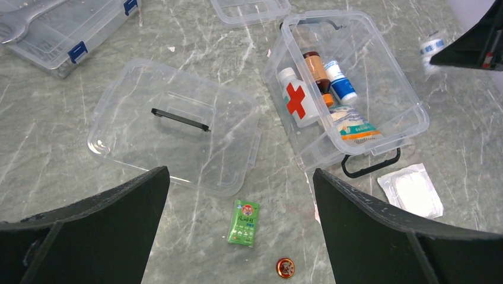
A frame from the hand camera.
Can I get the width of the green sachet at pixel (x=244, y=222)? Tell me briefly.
Something like 3.4 cm.
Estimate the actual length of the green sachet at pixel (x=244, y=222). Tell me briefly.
Estimated 5.7 cm.
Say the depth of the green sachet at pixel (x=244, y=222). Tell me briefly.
Its depth is about 34.5 cm.
